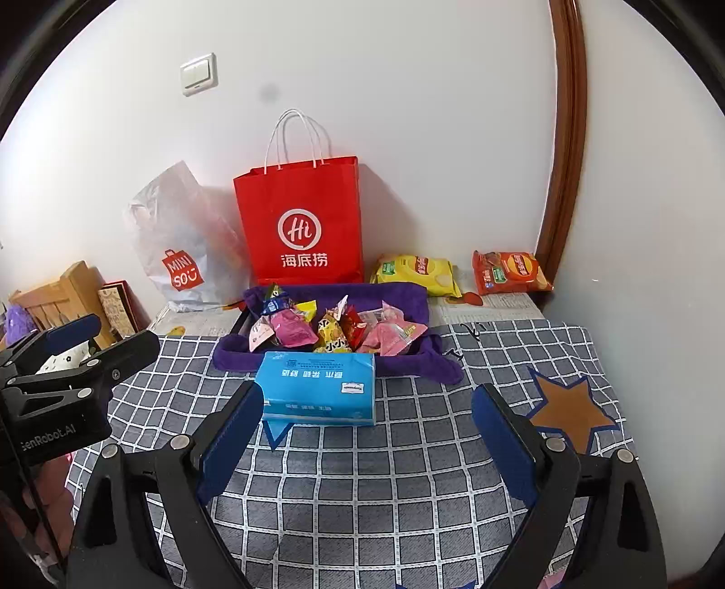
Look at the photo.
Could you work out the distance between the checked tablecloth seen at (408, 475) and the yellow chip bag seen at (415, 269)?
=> A straight line from the checked tablecloth seen at (408, 475) to the yellow chip bag seen at (415, 269) would be 0.417 m long.
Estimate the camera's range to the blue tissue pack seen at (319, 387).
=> The blue tissue pack seen at (319, 387) lies at roughly 0.323 m from the camera.
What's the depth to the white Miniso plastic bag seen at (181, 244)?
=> The depth at the white Miniso plastic bag seen at (181, 244) is 0.450 m.
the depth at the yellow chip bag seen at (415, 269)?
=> The camera is separated from the yellow chip bag seen at (415, 269) by 0.586 m.
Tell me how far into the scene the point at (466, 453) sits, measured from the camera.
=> Seen from the camera, the point at (466, 453) lies at a depth of 0.293 m.
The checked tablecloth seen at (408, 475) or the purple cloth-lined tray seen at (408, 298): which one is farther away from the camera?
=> Seen from the camera, of the checked tablecloth seen at (408, 475) and the purple cloth-lined tray seen at (408, 298) the further one is the purple cloth-lined tray.
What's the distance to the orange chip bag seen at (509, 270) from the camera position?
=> Along the camera's viewing axis, the orange chip bag seen at (509, 270) is 0.582 m out.
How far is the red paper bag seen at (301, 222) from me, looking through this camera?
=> The red paper bag seen at (301, 222) appears at a camera distance of 0.490 m.
